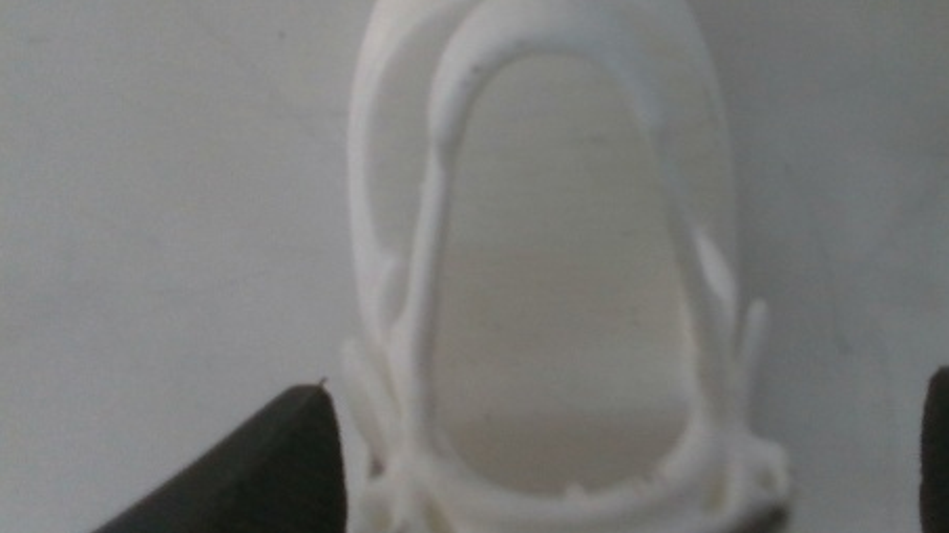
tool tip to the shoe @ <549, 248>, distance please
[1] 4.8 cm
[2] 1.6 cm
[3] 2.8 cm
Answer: 3
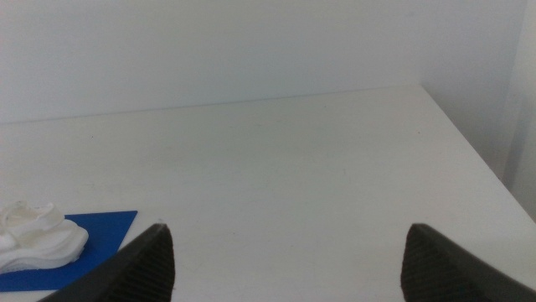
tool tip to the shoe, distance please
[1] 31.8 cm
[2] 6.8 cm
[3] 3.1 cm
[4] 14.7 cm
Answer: 1
